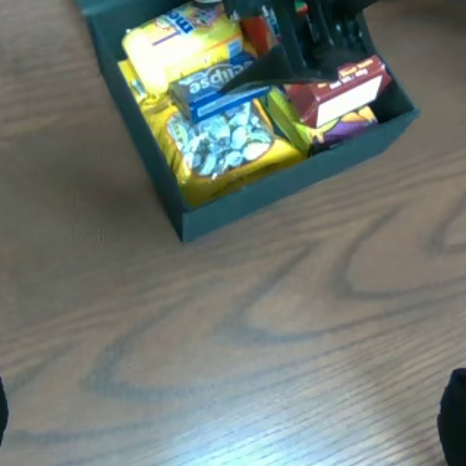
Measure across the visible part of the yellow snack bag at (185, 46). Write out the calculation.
Actual size ≈ 5.0 cm
Opposite edges: (168, 12), (198, 69)
Size in pixels = √((198 − 168)² + (69 − 12)²) = 64 px
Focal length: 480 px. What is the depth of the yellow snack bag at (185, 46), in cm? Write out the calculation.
Distance from the camera = focal length × actual size / size in pixels = 480 × 5.0 / 64 = 37.5 cm
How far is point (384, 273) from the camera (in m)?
0.406
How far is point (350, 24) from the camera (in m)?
0.291
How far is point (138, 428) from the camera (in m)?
0.360
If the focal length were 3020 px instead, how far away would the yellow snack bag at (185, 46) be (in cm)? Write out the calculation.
Distance from the camera = focal length × actual size / size in pixels = 3020 × 5.0 / 64 = 235.9 cm
